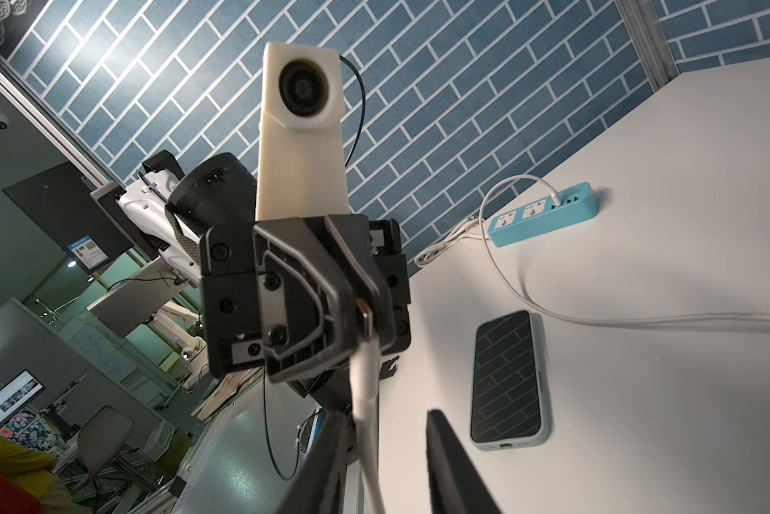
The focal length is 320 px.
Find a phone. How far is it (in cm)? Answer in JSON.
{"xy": [509, 409], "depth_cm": 29.4}
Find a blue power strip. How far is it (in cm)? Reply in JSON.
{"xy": [540, 217], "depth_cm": 47.3}
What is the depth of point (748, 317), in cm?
23.3
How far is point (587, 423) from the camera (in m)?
0.25
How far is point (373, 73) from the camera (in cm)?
62.6
